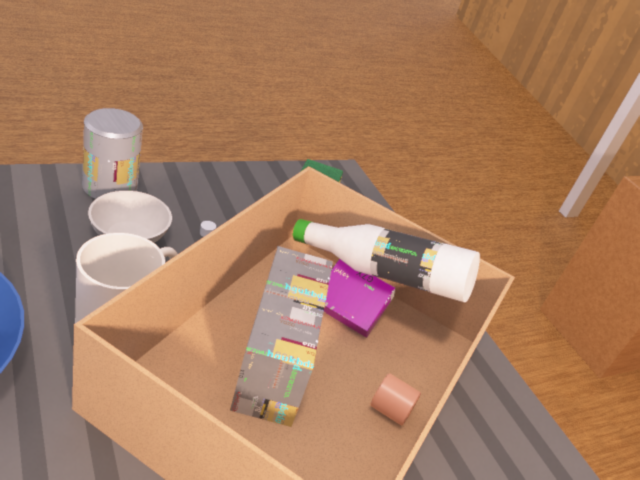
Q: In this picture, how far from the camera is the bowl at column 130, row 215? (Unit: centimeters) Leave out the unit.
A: 86.1
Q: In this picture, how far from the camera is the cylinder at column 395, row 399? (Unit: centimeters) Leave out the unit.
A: 68.6
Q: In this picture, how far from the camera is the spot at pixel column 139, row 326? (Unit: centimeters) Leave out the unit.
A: 65.2
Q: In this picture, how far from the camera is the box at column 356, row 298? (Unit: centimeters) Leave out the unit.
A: 79.2
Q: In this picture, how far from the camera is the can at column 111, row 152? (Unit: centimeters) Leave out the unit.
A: 83.2
